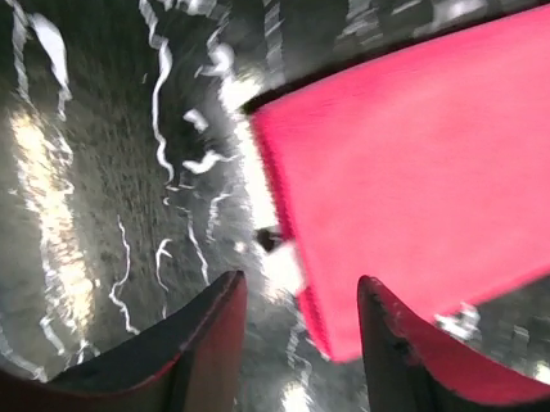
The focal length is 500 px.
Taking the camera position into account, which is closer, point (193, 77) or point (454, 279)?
point (193, 77)

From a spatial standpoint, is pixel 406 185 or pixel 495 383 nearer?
pixel 495 383

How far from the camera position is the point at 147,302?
0.845 ft

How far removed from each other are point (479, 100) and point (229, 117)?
0.417ft

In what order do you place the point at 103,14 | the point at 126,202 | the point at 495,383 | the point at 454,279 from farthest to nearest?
the point at 454,279 → the point at 126,202 → the point at 103,14 → the point at 495,383

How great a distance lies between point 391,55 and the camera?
0.24 m

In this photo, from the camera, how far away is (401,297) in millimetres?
274

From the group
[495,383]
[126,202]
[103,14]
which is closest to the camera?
[495,383]

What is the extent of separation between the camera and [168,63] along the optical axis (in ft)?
0.74

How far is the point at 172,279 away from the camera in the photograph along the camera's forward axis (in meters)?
0.26

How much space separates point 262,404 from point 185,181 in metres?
0.14

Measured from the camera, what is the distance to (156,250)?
0.25 meters

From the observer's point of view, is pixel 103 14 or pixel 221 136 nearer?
pixel 103 14

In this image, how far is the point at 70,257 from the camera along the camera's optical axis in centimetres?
24.1

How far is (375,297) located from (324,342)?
16.3cm

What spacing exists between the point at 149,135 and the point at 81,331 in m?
0.10

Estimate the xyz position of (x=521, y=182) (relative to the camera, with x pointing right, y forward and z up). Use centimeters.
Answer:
(13.8, 27.2, 1.3)

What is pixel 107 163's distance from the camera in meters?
0.23

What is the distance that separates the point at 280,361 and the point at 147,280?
0.302 ft

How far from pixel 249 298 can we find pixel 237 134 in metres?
0.09

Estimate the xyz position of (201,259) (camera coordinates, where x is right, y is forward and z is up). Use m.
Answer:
(-0.037, 0.258, -0.028)

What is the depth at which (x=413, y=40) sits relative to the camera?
250mm

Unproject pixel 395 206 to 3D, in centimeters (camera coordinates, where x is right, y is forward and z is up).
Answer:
(6.2, 25.6, 0.0)
